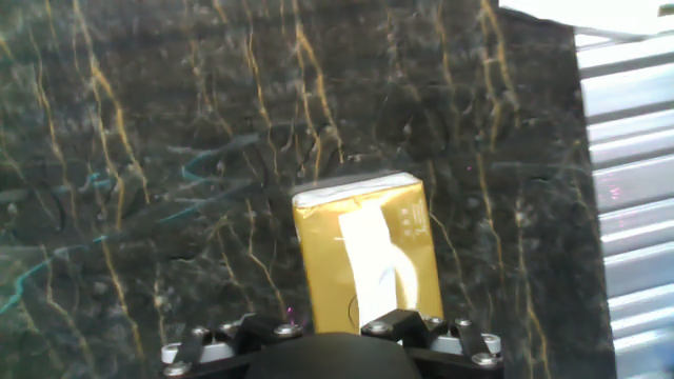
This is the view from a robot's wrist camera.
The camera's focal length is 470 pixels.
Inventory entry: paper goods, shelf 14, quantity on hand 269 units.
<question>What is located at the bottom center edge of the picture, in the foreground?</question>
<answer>A black robotic gripper</answer>
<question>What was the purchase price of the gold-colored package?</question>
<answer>The photograph does not show the purchase price of the package, so it cannot be determined.</answer>
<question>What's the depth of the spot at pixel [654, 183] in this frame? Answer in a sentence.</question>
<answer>The depth is 41.6 cm.</answer>
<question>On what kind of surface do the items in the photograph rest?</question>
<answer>A dark, marble-patterned surface with gold veins</answer>
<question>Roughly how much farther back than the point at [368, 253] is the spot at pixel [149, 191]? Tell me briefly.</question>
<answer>Around 7.0 cm deeper.</answer>
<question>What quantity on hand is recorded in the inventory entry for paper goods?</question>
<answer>The recorded quantity on hand is 269 units.</answer>
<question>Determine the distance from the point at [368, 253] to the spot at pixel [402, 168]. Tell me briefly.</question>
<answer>~11.4 cm</answer>
